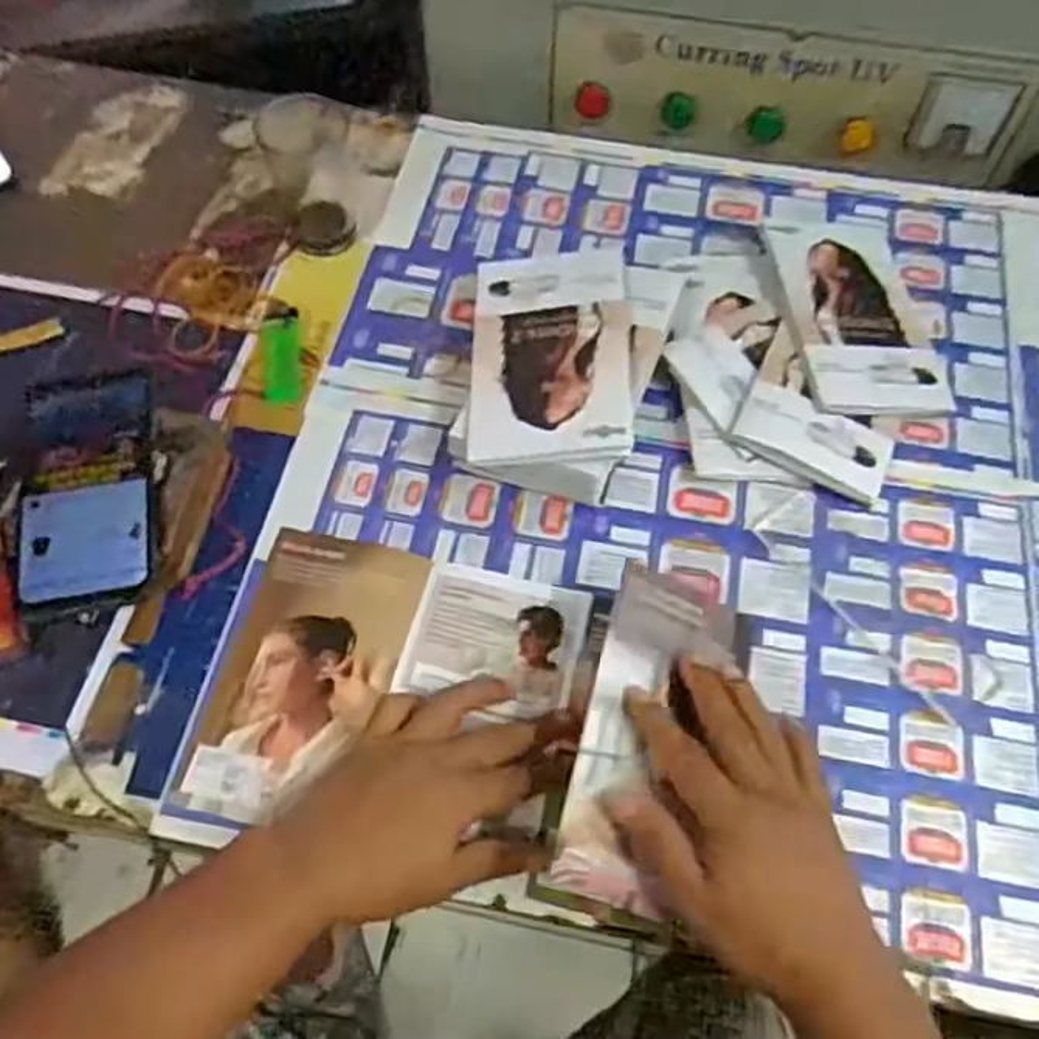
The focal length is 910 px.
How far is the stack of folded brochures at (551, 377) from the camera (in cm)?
60.6
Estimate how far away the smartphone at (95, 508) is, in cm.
53.0
